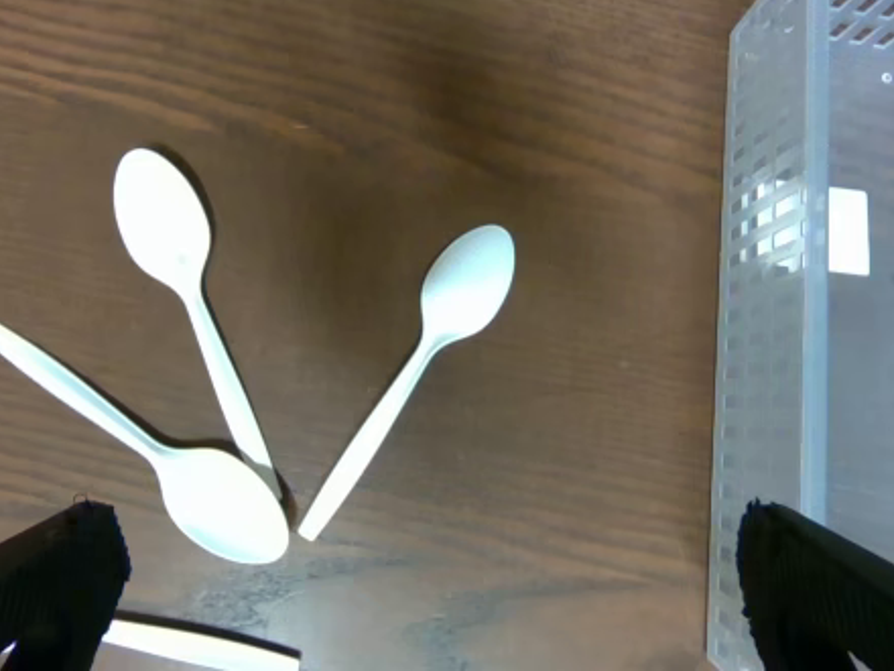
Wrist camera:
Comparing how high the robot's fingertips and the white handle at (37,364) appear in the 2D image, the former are lower.
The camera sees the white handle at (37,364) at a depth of 29.1cm.
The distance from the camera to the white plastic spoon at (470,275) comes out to 31.4cm.
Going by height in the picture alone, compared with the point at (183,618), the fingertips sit higher.
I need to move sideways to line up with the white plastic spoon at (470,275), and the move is 2.2cm to the right.
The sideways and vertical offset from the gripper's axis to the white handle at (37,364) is 17.1cm to the left and 8.0cm down.
